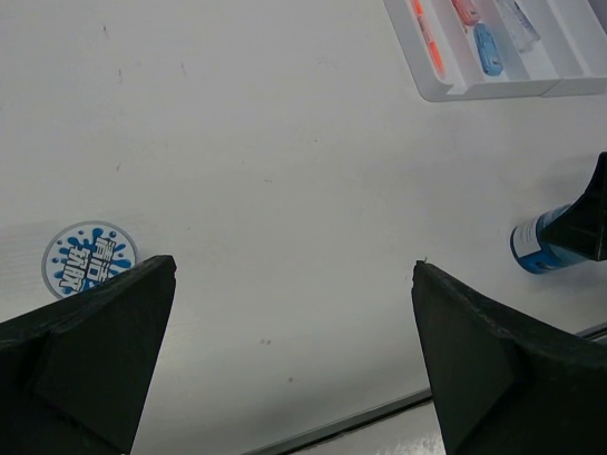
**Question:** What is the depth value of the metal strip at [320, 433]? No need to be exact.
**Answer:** 383mm

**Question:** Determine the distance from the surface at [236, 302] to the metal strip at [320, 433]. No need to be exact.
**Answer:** 136mm

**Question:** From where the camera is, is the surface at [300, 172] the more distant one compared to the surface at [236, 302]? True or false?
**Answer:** true

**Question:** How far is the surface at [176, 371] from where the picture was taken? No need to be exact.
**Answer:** 366mm

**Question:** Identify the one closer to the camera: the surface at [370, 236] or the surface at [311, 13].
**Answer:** the surface at [370, 236]

